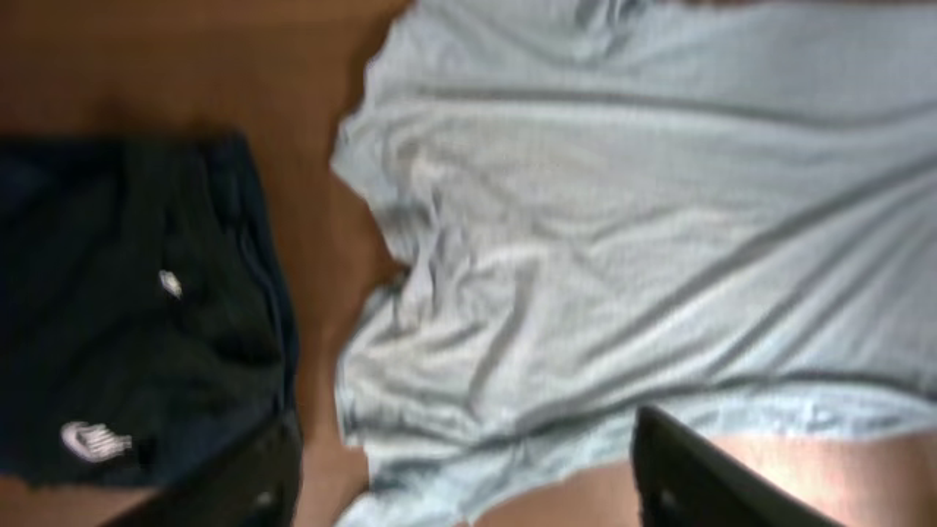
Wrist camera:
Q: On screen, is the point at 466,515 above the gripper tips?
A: No.
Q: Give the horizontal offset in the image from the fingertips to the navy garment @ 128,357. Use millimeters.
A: Measured sideways from the fingers, the position of the navy garment @ 128,357 is 215 mm left.
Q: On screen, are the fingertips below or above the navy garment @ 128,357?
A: In the photo, the fingertips are below the navy garment @ 128,357.
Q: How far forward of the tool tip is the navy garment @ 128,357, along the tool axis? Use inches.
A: Looking down the gripper's axis, the fingertips are behind the navy garment @ 128,357 by 7 in.
